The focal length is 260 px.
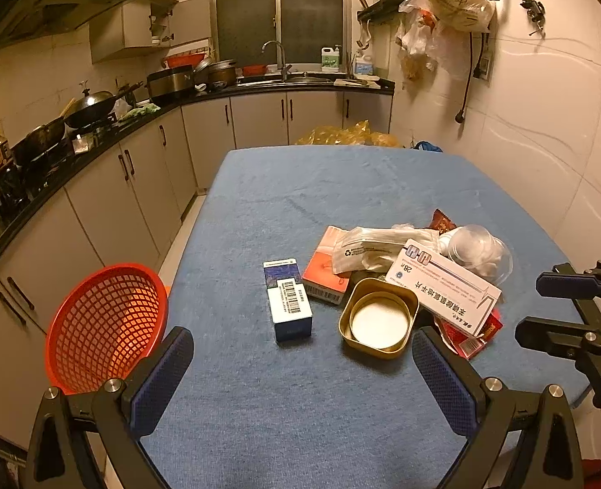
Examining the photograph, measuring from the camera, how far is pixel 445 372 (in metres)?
0.07

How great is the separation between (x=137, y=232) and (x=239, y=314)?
1115 millimetres

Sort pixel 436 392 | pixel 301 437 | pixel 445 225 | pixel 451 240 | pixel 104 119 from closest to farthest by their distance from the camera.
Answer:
pixel 436 392 < pixel 301 437 < pixel 451 240 < pixel 445 225 < pixel 104 119

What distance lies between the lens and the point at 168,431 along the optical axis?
15.7cm

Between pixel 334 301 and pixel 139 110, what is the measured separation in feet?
4.82

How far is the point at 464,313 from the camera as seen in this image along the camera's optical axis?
19.4 cm

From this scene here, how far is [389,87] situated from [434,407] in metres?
1.86

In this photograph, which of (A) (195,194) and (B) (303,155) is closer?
(B) (303,155)

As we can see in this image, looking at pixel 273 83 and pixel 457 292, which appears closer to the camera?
pixel 457 292

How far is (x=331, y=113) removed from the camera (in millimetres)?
1573

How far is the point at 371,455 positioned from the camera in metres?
0.15

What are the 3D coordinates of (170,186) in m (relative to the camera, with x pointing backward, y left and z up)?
(-1.446, 0.815, 0.368)

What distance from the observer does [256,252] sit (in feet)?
1.10

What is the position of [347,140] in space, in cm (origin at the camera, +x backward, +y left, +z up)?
(-97.2, -18.8, 42.1)

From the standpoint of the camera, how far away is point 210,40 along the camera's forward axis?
5.194 ft

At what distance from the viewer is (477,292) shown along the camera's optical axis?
19.1 centimetres

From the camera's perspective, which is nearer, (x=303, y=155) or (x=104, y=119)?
(x=303, y=155)

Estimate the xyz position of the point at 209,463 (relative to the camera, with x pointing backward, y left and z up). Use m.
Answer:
(-0.140, 0.074, -0.174)

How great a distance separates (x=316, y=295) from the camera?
0.27 meters

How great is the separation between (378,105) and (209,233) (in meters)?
1.64

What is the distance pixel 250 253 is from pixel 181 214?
1.52 metres

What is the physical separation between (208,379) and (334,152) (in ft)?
1.85

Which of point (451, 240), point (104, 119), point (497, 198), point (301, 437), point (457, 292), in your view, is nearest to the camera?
point (301, 437)
